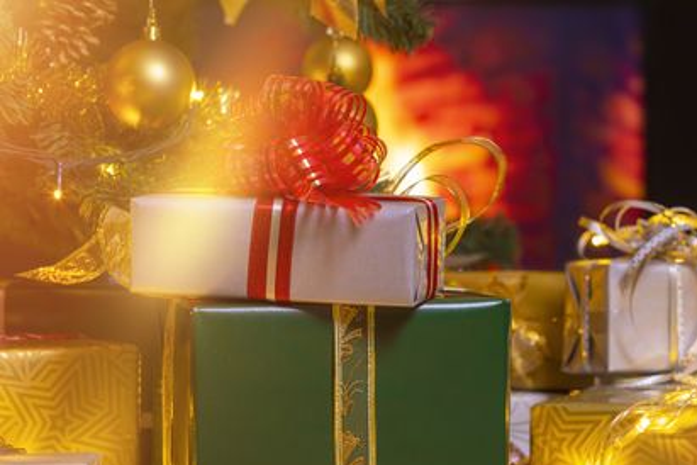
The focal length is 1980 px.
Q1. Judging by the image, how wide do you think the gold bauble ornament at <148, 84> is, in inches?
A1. About 2.4 in, judging by the image.

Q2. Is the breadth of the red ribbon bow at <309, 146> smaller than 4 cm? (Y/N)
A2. N

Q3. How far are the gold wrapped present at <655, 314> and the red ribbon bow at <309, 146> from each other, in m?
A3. Around 0.359 m, point to point.

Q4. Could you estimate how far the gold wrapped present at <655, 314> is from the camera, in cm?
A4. Its depth is about 148.4 cm.

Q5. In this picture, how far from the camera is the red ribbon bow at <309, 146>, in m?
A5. Around 1.242 m.

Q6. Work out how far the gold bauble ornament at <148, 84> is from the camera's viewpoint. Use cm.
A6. 136.1 cm from the camera.

